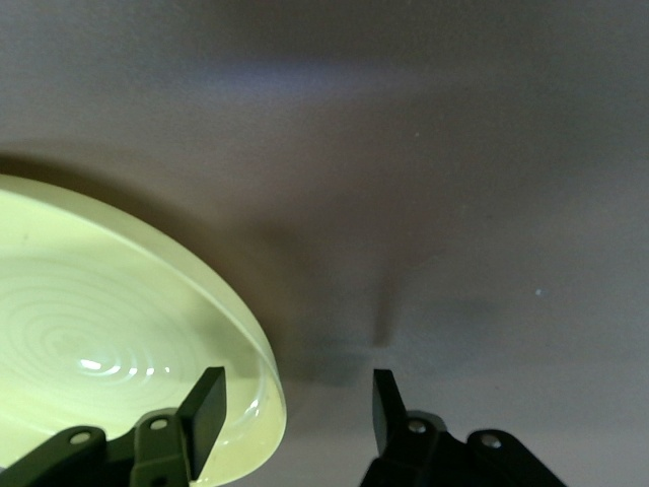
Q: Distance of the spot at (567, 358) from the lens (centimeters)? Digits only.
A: 15.2
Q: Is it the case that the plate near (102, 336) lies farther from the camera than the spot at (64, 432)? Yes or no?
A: yes
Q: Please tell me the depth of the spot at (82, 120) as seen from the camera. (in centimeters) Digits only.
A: 10.8
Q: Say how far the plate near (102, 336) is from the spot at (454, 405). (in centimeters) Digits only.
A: 15.1
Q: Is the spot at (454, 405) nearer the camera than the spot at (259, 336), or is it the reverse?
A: spot at (259, 336)
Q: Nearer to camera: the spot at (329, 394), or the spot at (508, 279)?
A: spot at (508, 279)
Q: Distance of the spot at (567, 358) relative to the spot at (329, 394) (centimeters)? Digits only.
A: 9.9
